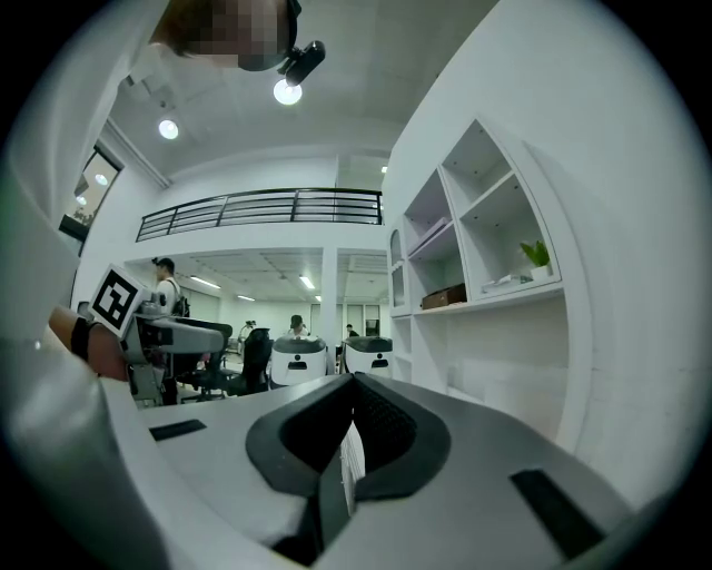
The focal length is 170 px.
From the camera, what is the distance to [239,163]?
3283mm

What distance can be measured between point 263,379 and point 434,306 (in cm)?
201.7

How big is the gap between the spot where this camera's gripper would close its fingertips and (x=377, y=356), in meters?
1.582

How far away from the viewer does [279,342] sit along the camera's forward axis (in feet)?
4.850

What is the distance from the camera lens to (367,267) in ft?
11.860

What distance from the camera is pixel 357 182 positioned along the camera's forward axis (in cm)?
368.2

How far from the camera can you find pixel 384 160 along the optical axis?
11.996ft

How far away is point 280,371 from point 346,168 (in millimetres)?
4442

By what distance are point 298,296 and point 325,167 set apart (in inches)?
146.35

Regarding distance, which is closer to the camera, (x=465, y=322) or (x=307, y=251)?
(x=465, y=322)

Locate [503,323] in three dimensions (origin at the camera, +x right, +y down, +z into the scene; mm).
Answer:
(640, 165, 584)

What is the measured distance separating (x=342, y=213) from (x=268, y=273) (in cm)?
248.5

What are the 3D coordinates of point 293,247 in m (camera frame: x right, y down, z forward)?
(-1.015, -0.609, 2.558)

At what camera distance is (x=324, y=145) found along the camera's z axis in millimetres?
3249

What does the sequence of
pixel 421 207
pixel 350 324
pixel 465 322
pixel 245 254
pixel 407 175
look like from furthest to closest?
pixel 350 324
pixel 245 254
pixel 407 175
pixel 421 207
pixel 465 322

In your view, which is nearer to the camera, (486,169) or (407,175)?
(486,169)

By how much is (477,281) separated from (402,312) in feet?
1.781

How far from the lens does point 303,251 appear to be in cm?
266.9

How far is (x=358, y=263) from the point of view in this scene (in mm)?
3406

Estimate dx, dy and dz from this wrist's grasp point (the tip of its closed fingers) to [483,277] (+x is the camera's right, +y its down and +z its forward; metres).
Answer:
(0.452, -0.081, 0.400)

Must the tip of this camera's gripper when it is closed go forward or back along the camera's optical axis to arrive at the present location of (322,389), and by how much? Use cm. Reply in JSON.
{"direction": "back", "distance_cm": 2.4}

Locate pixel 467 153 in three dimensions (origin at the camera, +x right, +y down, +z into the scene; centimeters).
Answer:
(48.6, -57.9, 53.6)

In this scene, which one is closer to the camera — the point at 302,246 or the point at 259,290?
the point at 302,246

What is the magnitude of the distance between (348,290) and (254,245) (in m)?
2.675

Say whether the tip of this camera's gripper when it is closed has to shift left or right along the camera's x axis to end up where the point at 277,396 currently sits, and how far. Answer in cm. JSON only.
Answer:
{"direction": "left", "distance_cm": 3.2}

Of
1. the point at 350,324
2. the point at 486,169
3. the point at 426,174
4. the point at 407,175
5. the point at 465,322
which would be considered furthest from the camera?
the point at 350,324

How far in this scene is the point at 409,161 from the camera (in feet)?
5.356
